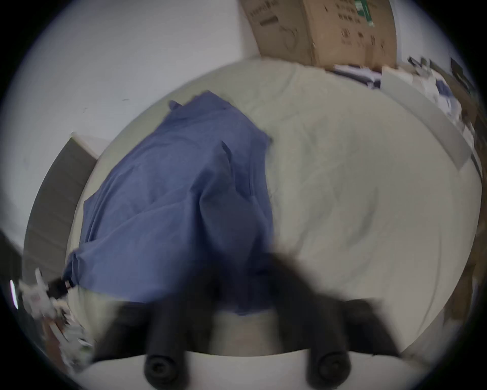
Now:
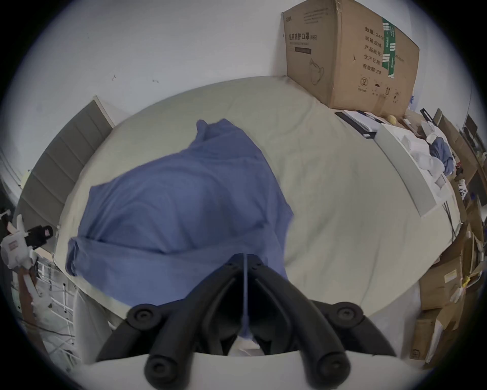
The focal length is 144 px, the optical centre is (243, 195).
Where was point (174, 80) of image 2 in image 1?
[144, 92]
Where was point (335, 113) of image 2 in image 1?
[326, 69]
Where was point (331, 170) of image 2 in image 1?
[350, 129]
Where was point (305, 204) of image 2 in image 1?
[329, 190]
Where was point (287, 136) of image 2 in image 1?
[274, 103]
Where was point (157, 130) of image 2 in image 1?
[129, 146]
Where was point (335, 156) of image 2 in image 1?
[346, 111]
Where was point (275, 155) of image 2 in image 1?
[262, 127]
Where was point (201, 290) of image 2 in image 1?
on the gripper
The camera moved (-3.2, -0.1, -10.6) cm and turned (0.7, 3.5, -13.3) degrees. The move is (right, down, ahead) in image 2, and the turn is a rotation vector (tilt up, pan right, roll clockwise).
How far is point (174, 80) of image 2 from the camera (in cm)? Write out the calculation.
In image 1: (144, 92)
Lens distortion: too large to triangulate
Depth by eye ≈ 71.9 cm
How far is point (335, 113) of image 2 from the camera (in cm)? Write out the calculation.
In image 1: (326, 69)
Lens distortion: too large to triangulate
Depth by eye ≈ 39.7 cm
